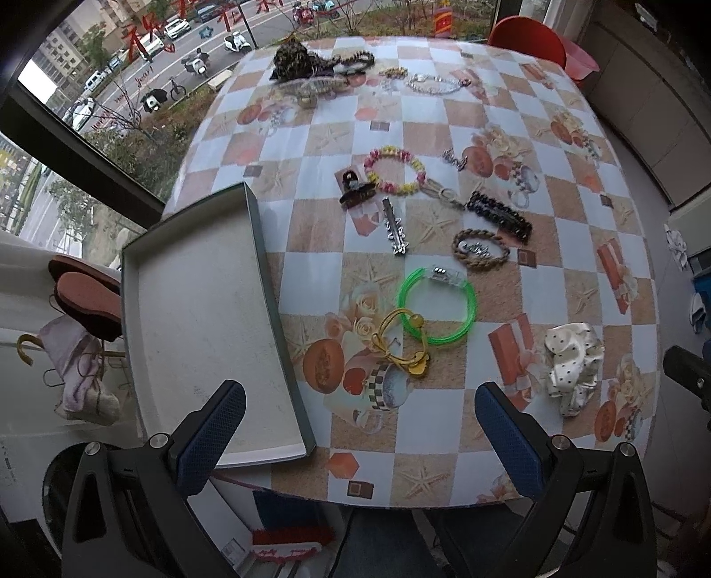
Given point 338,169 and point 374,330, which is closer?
point 374,330

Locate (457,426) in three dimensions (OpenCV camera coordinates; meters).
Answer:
(0.098, 0.121, 0.239)

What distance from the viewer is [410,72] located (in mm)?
333

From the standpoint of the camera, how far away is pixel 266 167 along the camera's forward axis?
314mm

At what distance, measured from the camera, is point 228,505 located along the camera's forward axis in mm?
736

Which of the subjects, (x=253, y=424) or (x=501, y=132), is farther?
(x=501, y=132)

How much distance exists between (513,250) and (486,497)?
0.27 m

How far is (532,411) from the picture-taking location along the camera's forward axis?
0.23m

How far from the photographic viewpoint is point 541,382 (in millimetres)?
236

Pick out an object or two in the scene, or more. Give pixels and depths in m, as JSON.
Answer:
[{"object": "tray", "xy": [204, 319], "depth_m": 0.276}]

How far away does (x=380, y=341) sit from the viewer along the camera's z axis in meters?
0.25

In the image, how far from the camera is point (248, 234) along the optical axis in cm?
29.2

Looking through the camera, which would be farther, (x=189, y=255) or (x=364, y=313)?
(x=189, y=255)

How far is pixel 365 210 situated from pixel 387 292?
3.79 inches

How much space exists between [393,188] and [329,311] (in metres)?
0.15

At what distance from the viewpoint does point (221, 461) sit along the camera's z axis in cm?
23.0

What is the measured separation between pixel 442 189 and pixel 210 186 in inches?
11.96

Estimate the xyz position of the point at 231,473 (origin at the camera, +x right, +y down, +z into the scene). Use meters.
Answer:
(-0.146, 0.195, 0.246)
